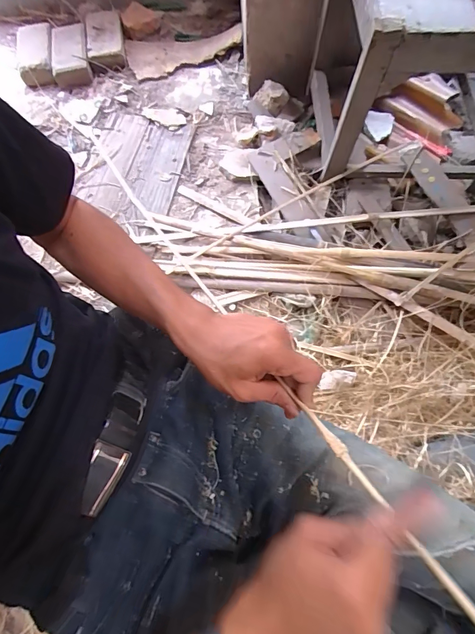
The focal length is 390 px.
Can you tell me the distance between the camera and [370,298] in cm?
90.2

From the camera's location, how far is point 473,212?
0.957 metres

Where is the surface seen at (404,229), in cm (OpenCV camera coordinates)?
(42.4, -22.2, 99.0)

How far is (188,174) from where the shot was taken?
107.2 cm

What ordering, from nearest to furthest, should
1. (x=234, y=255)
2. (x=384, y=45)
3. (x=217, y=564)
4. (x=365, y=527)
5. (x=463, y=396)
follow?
1. (x=365, y=527)
2. (x=217, y=564)
3. (x=384, y=45)
4. (x=463, y=396)
5. (x=234, y=255)

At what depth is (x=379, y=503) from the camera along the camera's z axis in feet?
1.050

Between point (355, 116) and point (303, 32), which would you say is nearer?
point (355, 116)

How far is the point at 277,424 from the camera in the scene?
18.22 inches

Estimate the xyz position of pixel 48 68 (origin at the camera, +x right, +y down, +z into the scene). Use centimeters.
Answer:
(-56.7, -74.3, 117.0)

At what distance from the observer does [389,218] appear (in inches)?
37.45

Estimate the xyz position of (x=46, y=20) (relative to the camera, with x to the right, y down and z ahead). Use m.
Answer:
(-0.644, -0.998, 1.315)

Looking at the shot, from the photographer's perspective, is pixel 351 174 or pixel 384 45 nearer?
pixel 384 45

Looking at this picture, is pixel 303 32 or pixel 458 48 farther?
pixel 303 32

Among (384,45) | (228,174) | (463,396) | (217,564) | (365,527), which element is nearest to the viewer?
(365,527)

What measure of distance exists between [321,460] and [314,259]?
0.547m

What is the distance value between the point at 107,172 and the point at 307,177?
1.788ft

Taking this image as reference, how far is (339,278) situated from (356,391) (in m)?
0.259

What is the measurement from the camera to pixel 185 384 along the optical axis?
0.469 meters

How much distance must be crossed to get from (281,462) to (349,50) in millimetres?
1096

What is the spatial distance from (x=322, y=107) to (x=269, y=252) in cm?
52.3

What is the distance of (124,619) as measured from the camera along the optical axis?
0.397 metres

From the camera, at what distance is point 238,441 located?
459 millimetres

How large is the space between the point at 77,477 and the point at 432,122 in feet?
4.096
